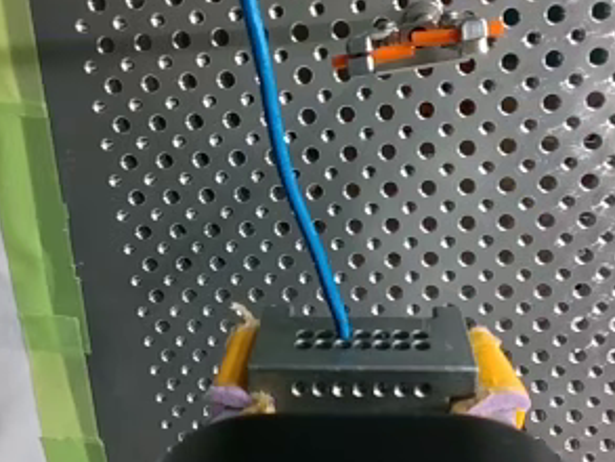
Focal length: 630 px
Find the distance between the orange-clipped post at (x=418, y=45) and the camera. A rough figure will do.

~15 centimetres

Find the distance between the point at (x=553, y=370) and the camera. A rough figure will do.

~35 centimetres

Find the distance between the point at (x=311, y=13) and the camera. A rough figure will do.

~31 centimetres

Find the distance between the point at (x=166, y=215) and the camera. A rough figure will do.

~36 centimetres

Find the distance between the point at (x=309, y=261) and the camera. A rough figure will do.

~35 centimetres

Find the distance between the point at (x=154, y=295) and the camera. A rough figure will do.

~38 centimetres

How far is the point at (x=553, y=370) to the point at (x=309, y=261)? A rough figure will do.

~15 centimetres

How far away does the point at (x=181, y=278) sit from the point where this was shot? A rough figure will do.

~37 centimetres

